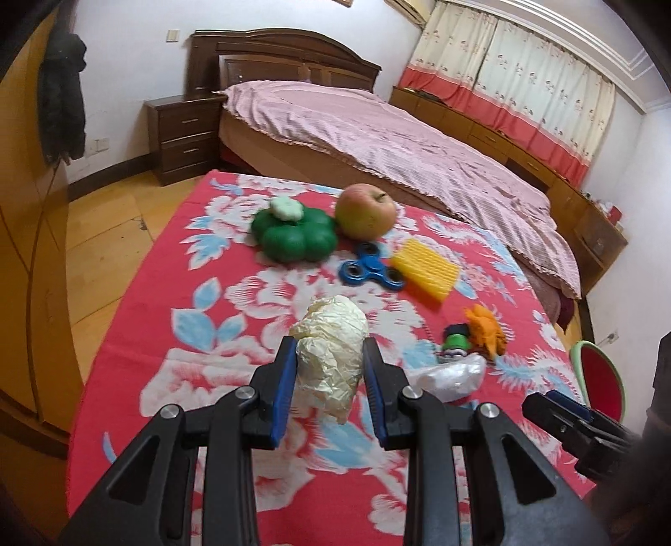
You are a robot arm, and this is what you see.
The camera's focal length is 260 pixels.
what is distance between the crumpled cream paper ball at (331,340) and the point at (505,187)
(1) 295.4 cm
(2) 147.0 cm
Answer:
(2) 147.0 cm
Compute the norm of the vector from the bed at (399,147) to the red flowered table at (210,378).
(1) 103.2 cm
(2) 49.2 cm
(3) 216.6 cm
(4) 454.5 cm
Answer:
(1) 103.2 cm
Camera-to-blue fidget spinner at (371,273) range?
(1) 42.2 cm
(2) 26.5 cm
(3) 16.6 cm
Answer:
(2) 26.5 cm
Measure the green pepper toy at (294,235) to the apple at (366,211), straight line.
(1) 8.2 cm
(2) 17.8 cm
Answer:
(1) 8.2 cm
